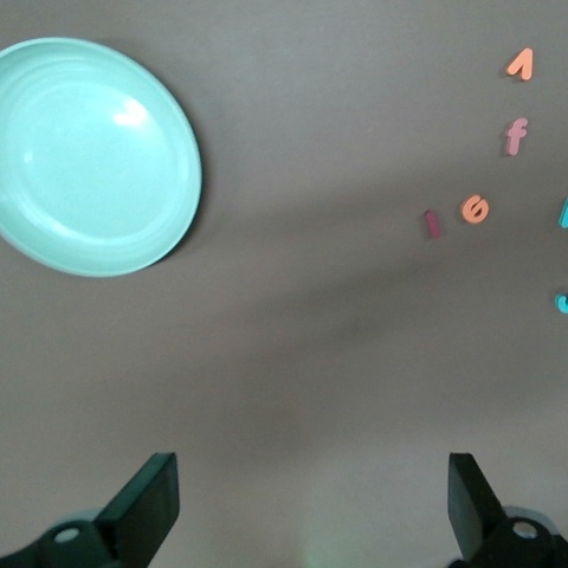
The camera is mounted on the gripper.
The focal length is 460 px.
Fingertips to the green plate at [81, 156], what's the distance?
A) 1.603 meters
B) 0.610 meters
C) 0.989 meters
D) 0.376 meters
D
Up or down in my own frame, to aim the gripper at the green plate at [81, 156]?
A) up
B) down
A
